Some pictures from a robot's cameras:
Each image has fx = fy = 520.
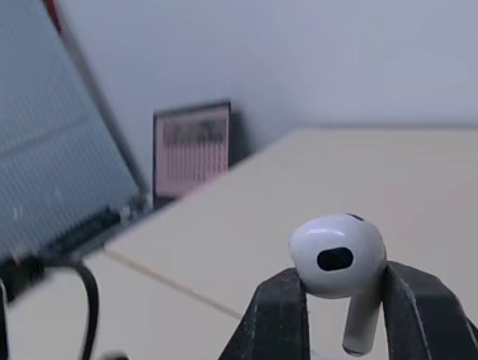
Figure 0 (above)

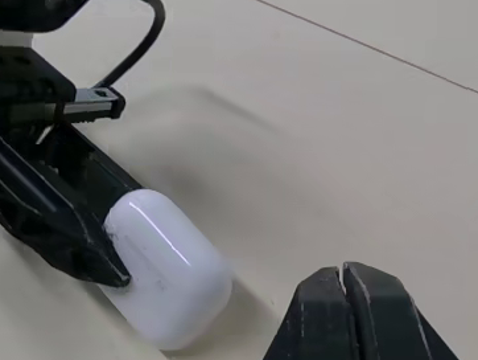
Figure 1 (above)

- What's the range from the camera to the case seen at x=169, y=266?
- 174 mm.
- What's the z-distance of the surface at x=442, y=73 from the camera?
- 279 mm.
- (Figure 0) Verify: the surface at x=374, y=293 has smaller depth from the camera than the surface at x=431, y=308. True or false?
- False.
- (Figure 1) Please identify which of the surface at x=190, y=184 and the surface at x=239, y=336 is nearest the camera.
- The surface at x=239, y=336.
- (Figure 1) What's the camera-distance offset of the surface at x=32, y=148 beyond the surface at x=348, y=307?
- 143 mm.
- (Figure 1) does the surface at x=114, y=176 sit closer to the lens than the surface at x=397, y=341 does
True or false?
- False.
